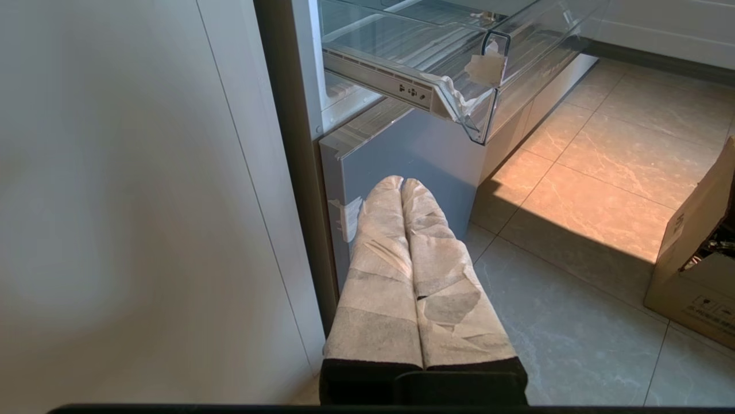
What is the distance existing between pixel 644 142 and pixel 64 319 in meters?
2.14

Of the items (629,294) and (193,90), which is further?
(629,294)

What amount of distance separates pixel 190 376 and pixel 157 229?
0.31 m

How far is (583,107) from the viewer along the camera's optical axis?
6.305 feet

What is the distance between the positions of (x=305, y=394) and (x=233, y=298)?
1.758 feet

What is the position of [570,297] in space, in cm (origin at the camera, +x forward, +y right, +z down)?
(120.1, 66.3, 27.8)

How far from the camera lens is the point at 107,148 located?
0.35 m

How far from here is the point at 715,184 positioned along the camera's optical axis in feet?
3.54

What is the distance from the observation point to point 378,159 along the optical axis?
595mm

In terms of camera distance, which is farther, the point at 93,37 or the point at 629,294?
the point at 629,294

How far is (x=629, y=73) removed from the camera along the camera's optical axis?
7.006ft

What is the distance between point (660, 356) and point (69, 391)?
1386 mm

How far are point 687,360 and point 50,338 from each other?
146.4cm

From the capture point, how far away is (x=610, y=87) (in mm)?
2049

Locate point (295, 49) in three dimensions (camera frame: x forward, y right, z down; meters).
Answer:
(0.447, -0.086, -0.195)

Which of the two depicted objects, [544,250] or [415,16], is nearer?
[415,16]

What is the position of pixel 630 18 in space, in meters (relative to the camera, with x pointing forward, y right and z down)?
(0.647, 0.465, -0.340)

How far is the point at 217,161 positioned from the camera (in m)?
0.45

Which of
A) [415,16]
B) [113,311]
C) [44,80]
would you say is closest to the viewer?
[44,80]

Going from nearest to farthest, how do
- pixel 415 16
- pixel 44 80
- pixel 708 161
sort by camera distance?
pixel 44 80, pixel 415 16, pixel 708 161

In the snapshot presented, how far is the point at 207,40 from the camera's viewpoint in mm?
372

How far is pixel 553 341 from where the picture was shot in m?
1.11

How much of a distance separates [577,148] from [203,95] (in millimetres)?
1751
